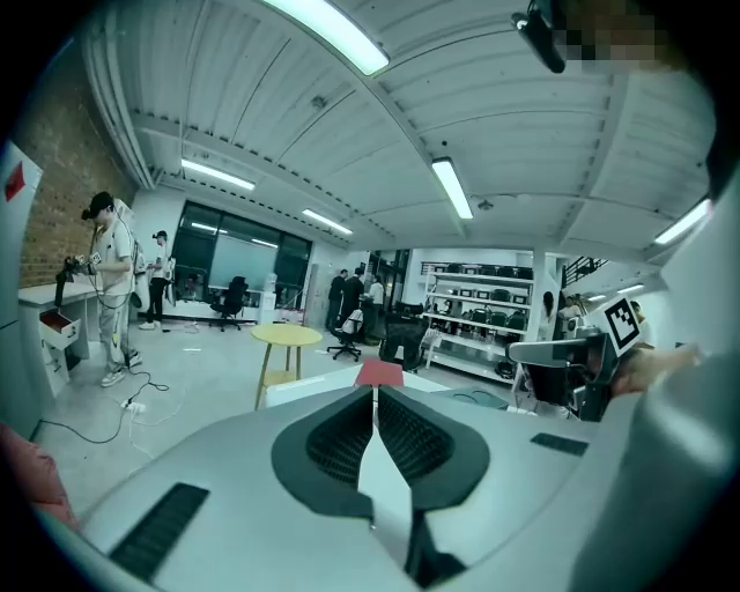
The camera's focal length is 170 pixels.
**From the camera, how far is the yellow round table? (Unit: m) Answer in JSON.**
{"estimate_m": 1.31}

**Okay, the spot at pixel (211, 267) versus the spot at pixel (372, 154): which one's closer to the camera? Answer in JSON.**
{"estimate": "spot at pixel (372, 154)"}

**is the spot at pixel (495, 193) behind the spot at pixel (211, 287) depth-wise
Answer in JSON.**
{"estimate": false}

